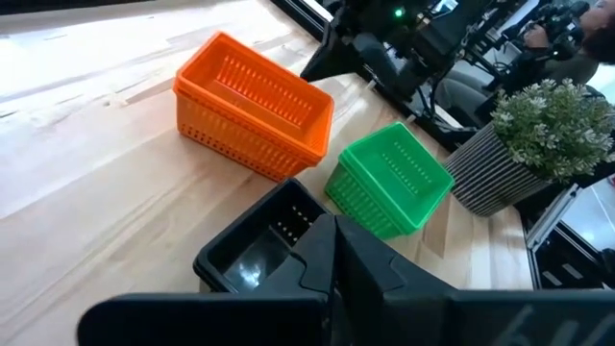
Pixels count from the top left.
Estimate the distance from the camera to the black basket at x=256, y=255.
Answer: 280mm.
Give the depth of the point at x=79, y=215 relative to the camera.
Answer: 231mm.
If you measured from the camera, how much farther would the point at x=61, y=91 be than the point at x=179, y=288?
Answer: 45mm.
